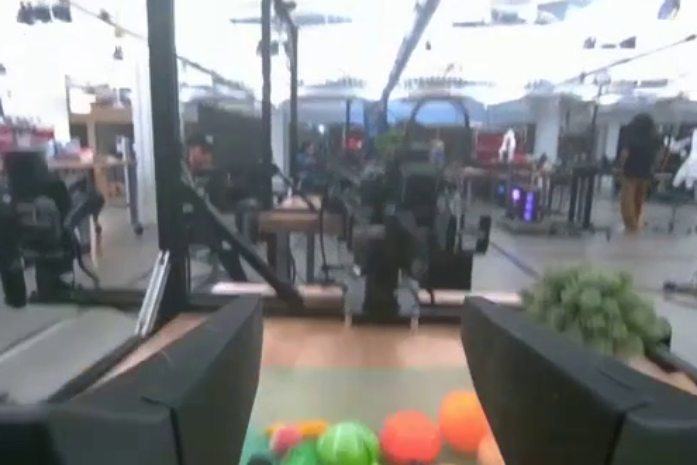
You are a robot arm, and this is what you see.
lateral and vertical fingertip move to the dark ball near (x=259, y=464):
Left: 5.9 centimeters; down: 24.5 centimeters.
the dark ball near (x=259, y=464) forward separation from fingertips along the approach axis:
19.6 centimeters.
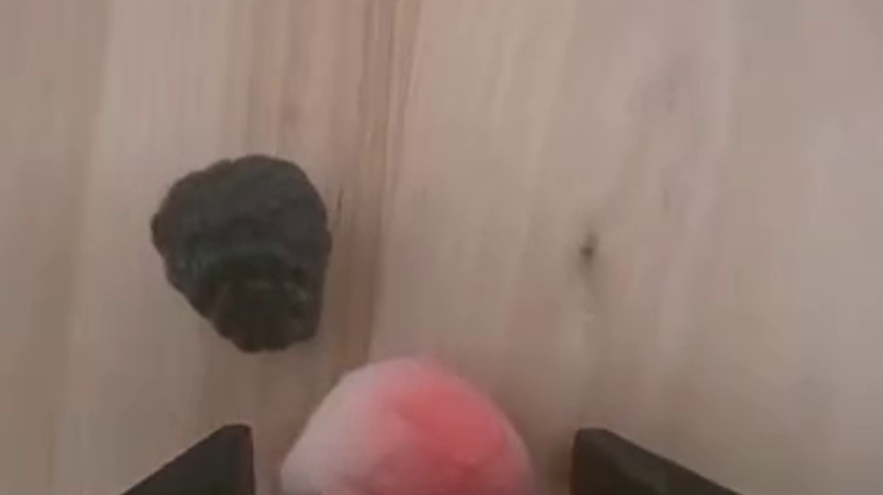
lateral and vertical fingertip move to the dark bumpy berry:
Left: 2.4 centimeters; up: 3.7 centimeters.
